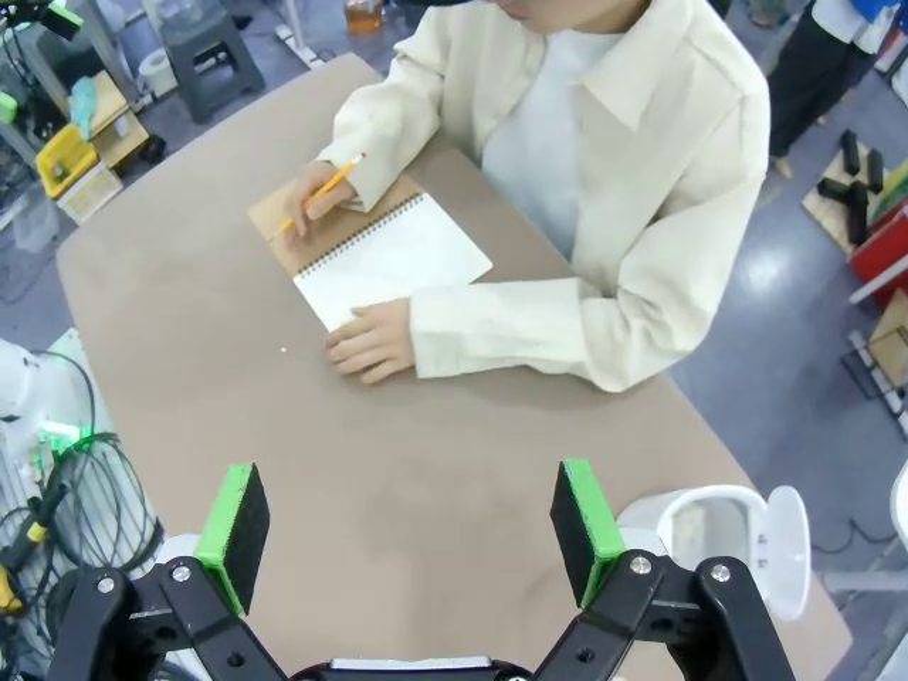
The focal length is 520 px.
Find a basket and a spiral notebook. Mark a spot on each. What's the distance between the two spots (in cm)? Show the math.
Basket: pixel (67, 152), depth: about 159.1 cm
Spiral notebook: pixel (383, 254), depth: about 63.1 cm
Offset in the image plane: about 168.2 cm
Depth offset = 159.1 - 63.1 = 96.0 cm
Straight-line distance = sqrt(offset in the image plane^2 + depth offset^2) = sqrt(168.2^2 + 96.0^2) = 193.7 cm
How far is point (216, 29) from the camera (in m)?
1.504
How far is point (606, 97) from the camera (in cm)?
43.0
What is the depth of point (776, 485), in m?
1.378
